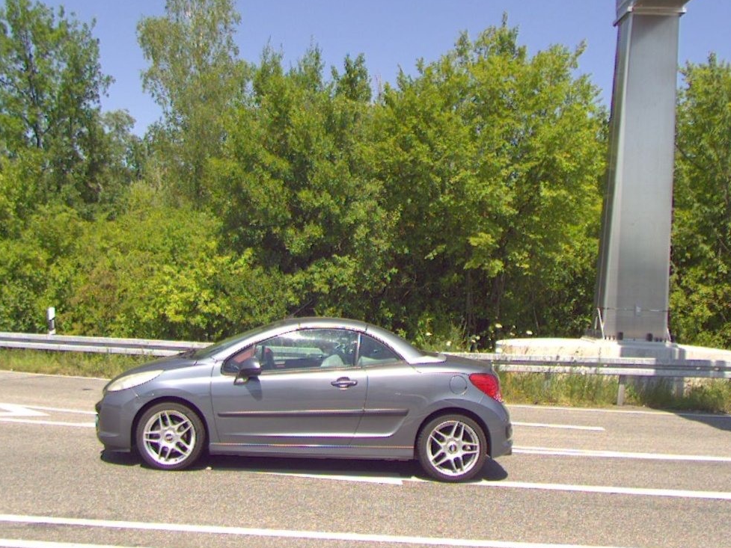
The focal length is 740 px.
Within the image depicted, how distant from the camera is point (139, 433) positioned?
639cm

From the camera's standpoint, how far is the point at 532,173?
18.6m

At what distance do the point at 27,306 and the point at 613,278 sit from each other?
13809mm

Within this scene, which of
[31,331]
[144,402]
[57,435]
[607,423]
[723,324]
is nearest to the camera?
[144,402]

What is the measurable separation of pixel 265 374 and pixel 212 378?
0.50 metres

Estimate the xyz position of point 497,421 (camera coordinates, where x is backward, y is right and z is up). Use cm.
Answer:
(-666, 118, -127)

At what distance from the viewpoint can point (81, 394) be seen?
11.6 metres

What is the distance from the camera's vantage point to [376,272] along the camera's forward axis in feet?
54.1

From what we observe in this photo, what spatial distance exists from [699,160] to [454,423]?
15971 millimetres

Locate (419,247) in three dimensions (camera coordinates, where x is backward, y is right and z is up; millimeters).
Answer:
(-19885, 1395, 678)

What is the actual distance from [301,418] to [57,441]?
2907mm

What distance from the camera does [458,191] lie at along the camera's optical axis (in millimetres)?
18606

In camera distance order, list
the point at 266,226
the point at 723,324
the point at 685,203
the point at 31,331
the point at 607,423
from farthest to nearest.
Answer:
the point at 685,203 → the point at 723,324 → the point at 31,331 → the point at 266,226 → the point at 607,423

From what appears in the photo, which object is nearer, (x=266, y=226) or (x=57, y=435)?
(x=57, y=435)

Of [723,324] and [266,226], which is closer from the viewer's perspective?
[266,226]

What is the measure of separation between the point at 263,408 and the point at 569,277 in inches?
815

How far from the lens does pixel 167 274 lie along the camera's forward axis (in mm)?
18039

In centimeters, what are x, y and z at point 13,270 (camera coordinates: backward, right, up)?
(-1789, -888, 10)

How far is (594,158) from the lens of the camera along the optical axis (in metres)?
17.0

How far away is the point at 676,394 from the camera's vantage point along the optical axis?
14.4 m

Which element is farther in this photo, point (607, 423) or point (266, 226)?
point (266, 226)

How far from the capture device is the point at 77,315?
18022 mm

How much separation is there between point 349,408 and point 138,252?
14944mm
